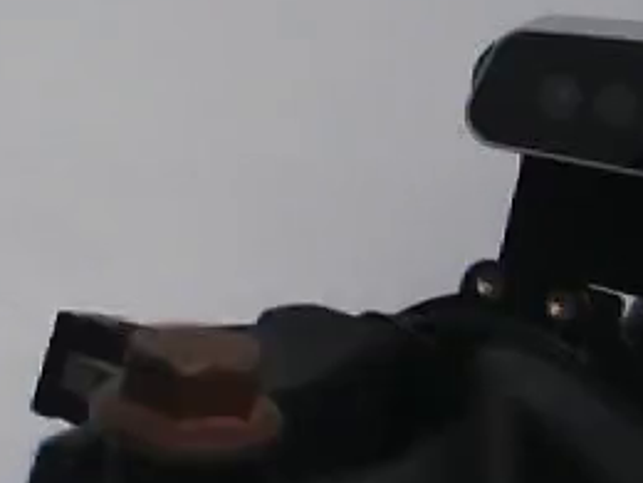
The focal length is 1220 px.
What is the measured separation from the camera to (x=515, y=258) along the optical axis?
21.9 centimetres

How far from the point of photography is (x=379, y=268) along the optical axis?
644mm

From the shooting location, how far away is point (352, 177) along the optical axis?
0.63 meters

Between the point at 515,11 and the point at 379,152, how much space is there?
0.10 metres

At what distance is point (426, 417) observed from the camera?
7.94 inches

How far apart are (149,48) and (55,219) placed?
0.371 feet

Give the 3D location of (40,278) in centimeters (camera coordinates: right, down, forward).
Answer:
(-15.8, 2.2, 68.4)

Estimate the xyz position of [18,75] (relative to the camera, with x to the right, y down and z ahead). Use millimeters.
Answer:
(-165, -90, 650)

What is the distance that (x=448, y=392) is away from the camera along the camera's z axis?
0.20 metres

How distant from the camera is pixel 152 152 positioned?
64.9 cm

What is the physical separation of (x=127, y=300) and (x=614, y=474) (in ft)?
1.96

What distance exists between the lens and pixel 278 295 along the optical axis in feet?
2.16

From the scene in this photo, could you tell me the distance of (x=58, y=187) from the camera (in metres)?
0.66

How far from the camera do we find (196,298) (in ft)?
2.20

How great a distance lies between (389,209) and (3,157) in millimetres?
215

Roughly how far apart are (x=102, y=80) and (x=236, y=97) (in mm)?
74

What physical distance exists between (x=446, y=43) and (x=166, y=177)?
0.539ft

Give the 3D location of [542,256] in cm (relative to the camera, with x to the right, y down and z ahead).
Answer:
(3.9, 0.2, 22.2)
